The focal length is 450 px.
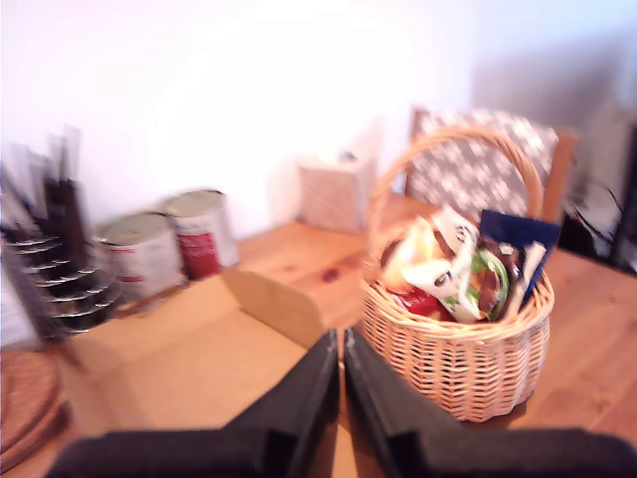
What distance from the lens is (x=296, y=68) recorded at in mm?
780

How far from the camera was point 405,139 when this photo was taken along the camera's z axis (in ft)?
3.283

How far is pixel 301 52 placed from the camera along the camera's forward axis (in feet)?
2.545

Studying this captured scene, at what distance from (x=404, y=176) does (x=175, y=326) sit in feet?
1.890

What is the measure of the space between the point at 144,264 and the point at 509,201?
0.585 metres

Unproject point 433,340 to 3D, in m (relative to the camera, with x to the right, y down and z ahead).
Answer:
(0.093, 0.083, 0.390)

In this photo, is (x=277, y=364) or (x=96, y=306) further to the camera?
(x=96, y=306)

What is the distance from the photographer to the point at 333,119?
34.05 inches

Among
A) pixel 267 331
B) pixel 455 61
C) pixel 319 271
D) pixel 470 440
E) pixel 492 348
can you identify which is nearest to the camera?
pixel 470 440

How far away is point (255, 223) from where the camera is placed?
2.779 ft

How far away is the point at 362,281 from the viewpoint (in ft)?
1.540

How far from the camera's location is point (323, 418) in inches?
3.91

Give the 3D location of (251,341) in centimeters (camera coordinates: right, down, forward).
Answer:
(-8.2, 10.7, 50.1)

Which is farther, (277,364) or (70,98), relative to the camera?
(70,98)

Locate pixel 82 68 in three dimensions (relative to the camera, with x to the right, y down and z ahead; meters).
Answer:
(-0.319, -0.231, 0.594)

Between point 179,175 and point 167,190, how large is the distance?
31 mm

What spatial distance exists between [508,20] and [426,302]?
0.953m

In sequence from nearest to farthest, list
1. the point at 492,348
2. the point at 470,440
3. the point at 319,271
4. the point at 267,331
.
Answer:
1. the point at 470,440
2. the point at 492,348
3. the point at 267,331
4. the point at 319,271

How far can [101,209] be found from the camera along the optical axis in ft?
2.199

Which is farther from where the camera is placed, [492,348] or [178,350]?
[178,350]

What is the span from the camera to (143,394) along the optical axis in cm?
45.0

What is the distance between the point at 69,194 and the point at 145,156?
0.511 feet

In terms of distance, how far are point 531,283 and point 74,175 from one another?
1.963ft
